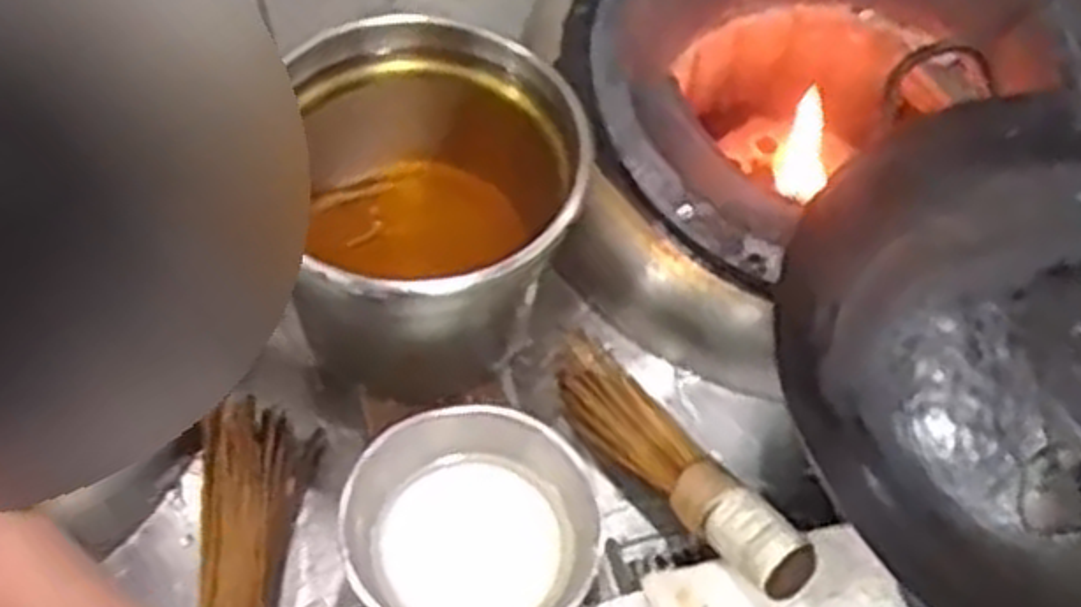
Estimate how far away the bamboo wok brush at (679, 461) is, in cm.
93.2
